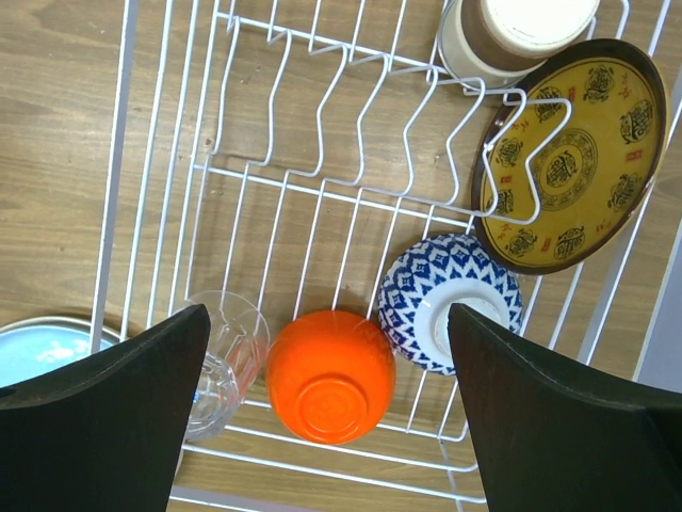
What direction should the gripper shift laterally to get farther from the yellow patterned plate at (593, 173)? left
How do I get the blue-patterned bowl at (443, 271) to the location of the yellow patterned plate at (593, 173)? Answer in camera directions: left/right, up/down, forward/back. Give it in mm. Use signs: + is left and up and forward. [-82, +61, -42]
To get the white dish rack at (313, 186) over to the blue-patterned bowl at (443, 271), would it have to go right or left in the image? right
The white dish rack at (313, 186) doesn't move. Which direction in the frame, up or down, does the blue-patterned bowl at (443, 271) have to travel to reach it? up
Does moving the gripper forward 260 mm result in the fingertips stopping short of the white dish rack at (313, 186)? No.
